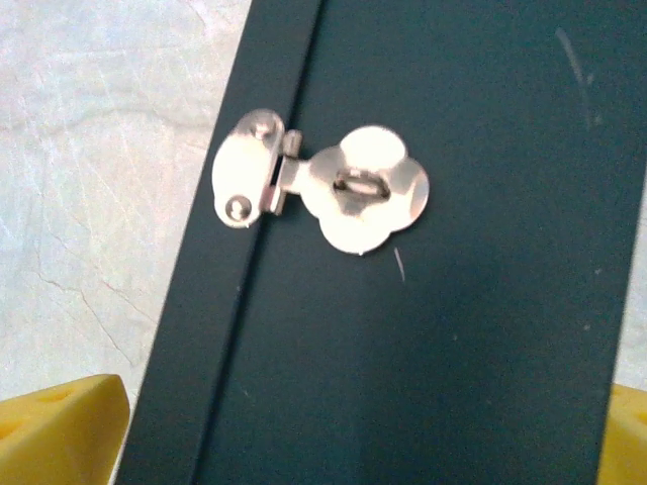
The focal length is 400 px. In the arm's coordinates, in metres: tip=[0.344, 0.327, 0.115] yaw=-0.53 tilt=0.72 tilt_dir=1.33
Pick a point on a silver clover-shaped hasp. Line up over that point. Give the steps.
Silver clover-shaped hasp: pixel (334, 189)
Spot straight below the gripper: (325, 393)
Error right in the picture ≈ 0.010 m
Error up in the picture ≈ 0.038 m
Picture right, in the arm's axes = (cos(yaw), sin(yaw)) = (cos(-0.53), sin(-0.53)) = (0.863, -0.506)
Picture up, in the arm's axes = (-sin(yaw), cos(yaw)) = (0.506, 0.863)
Move = error right · picture right + error up · picture up = 0.010 · (0.863, -0.506) + 0.038 · (0.506, 0.863) = (0.028, 0.028) m
New position = tip + move = (0.344, 0.327) + (0.028, 0.028) = (0.372, 0.355) m
Length of the move = √(0.028² + 0.028²) = 0.040 m
Lined up already (within 0.02 m)? 0.040 ≥ 0.02, so no
